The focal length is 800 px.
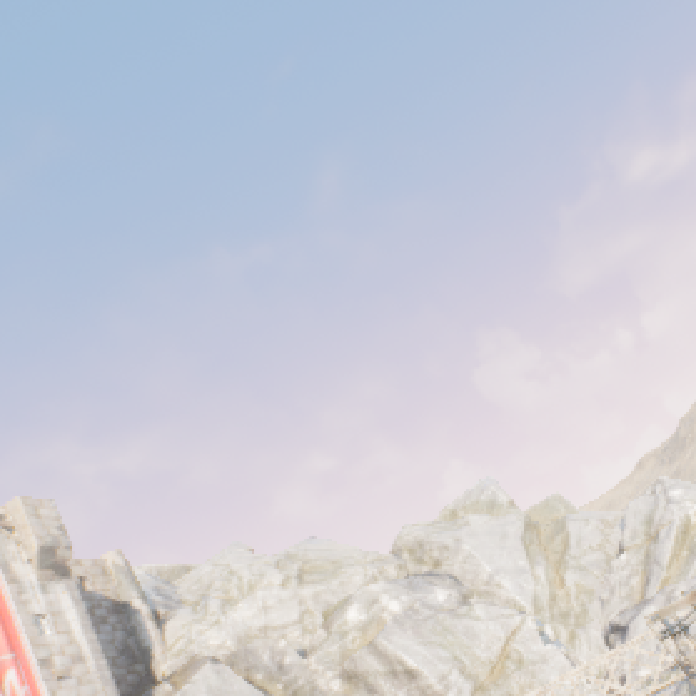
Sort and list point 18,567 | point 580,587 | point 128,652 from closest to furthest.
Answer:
point 18,567 → point 128,652 → point 580,587

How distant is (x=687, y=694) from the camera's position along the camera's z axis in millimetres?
12082

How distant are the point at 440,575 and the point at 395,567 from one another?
2615 millimetres

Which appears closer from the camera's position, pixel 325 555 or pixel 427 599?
pixel 427 599

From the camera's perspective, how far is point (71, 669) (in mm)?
26780

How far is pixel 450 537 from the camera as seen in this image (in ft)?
131

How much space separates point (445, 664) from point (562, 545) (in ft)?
33.7

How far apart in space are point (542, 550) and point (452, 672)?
30.8 feet

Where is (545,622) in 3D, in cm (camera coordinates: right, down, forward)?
(895, 1264, 3414)

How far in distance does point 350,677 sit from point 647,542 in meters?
15.3

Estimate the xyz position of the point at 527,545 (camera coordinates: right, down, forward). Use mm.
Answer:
(9261, 10274, 39386)

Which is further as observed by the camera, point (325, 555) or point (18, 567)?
point (325, 555)

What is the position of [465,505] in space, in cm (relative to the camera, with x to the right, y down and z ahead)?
(655, 888, 4332)

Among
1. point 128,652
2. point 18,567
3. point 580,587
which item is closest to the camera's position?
point 18,567

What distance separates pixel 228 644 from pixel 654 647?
1866cm

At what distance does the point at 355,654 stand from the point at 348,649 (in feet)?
2.87

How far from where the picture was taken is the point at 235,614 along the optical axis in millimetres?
36485

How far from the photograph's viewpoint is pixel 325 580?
3948cm

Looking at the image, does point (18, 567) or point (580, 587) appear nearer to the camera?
point (18, 567)

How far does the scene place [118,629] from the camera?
112ft

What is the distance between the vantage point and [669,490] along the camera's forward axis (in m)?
36.7

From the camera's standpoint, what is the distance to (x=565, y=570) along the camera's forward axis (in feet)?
122

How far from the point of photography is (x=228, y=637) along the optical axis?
35.6 meters
